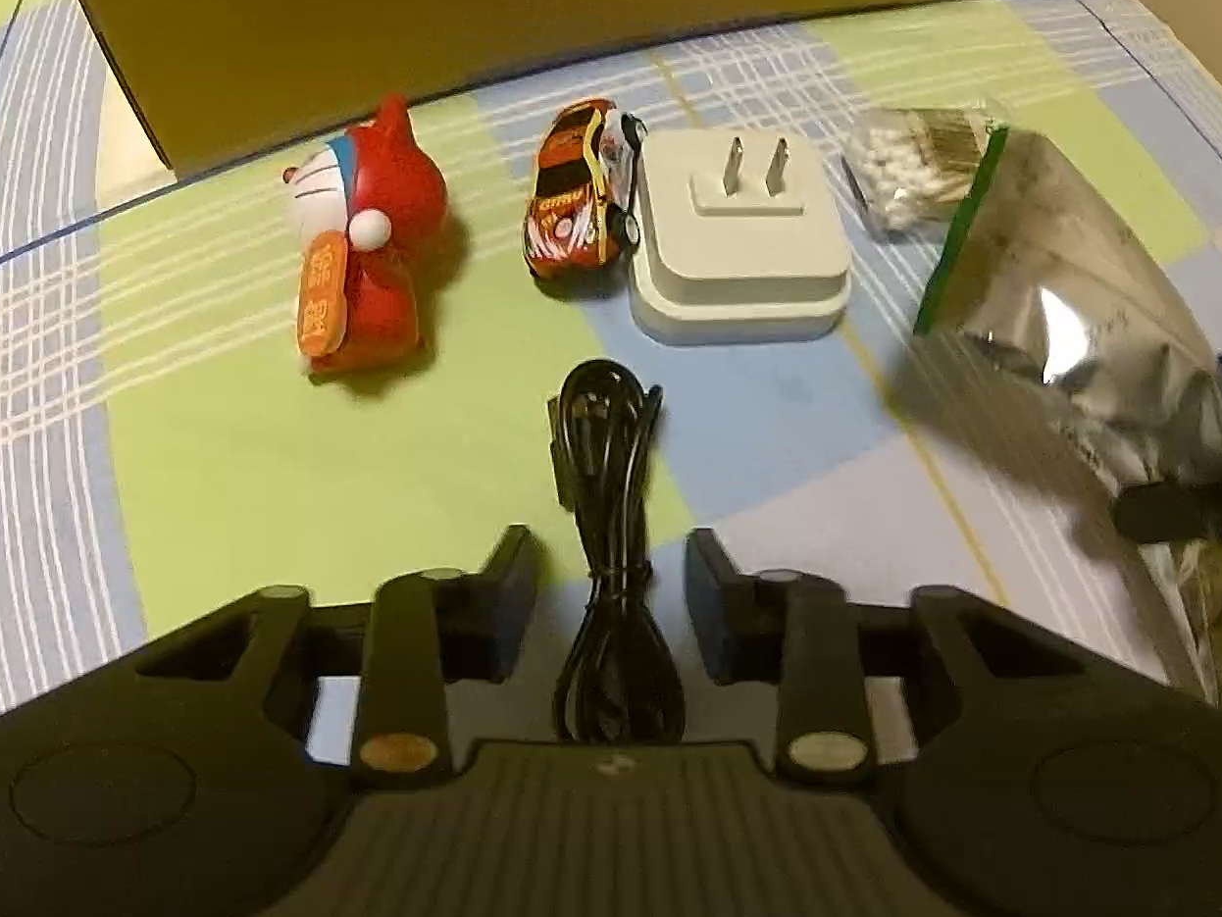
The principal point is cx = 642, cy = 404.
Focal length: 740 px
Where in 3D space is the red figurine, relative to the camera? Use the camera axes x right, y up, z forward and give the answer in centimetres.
(-6.1, 4.2, 17.3)
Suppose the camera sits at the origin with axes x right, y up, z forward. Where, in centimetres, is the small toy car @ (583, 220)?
(-0.9, 4.0, 19.6)
